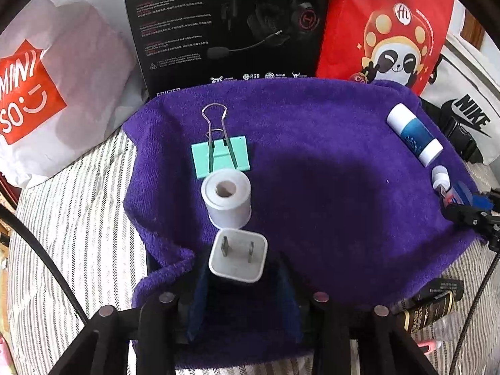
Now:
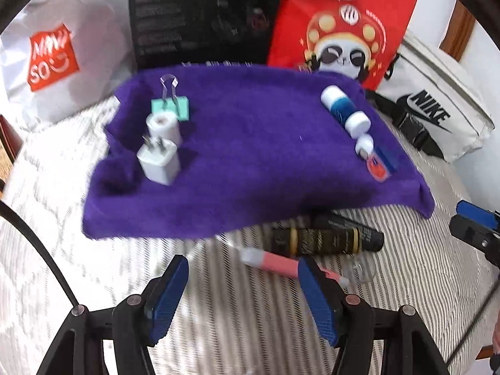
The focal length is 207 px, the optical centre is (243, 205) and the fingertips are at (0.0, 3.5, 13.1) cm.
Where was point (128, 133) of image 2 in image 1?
[172, 214]
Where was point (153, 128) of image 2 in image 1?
[216, 205]
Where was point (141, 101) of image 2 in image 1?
[172, 146]
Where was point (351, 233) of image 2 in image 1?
[447, 298]
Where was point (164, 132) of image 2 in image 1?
[234, 211]
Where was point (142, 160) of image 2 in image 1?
[221, 276]
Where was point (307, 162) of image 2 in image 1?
[400, 217]
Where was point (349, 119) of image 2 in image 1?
[425, 149]
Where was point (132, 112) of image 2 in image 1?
[165, 169]
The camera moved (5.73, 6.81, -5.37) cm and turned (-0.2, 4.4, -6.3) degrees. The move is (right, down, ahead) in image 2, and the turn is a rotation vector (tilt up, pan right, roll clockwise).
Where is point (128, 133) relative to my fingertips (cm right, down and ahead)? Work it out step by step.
In image 1: (172, 214)
Lens distortion: too large to triangulate
Depth ~ 17.1 cm
Right of the camera ~ -11.2 cm
Down from the camera ~ -7.1 cm
From the fingertips = (right, down, depth) - fingertips = (-11.2, -7.1, 17.1) - (0.0, 3.5, 13.1) = (-11.2, -10.6, 4.0) cm
Between the fingers? no
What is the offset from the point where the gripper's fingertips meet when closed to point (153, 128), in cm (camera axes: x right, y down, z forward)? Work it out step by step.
In image 1: (216, 205)
Lens distortion: too large to triangulate
Depth ~ 16.6 cm
Right of the camera ~ -8.1 cm
Down from the camera ~ -7.0 cm
From the fingertips = (right, down, depth) - fingertips = (-8.1, -7.0, 16.6) - (0.0, 3.5, 13.1) = (-8.1, -10.5, 3.5) cm
Between the fingers? no
